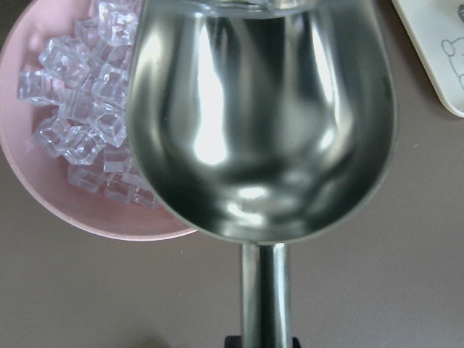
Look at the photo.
The real width of the ice at (x=83, y=143) is roughly 3 centimetres.
Measured point to point, the ice at (x=83, y=143) and the scoop at (x=262, y=109) are 18 centimetres apart.
